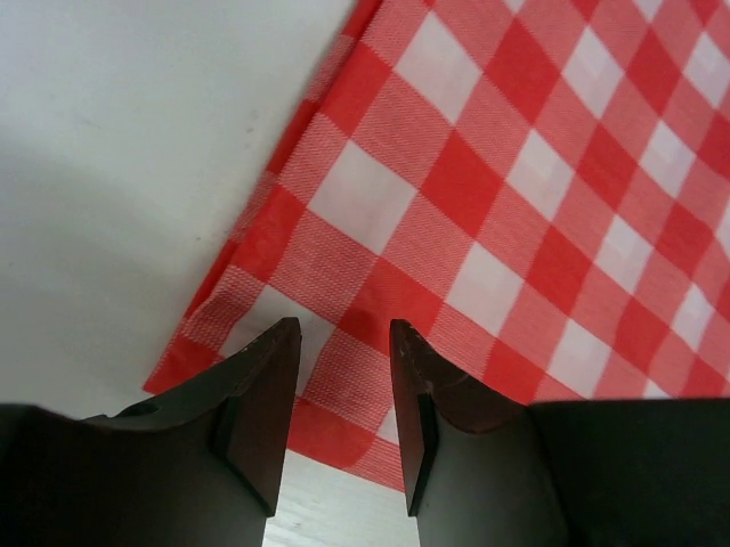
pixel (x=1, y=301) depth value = 0.129 meters
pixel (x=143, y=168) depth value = 0.140 meters
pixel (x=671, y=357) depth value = 0.232 meters
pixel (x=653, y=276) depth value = 0.223 meters
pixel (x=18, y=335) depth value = 0.131 meters
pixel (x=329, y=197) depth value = 0.147 meters
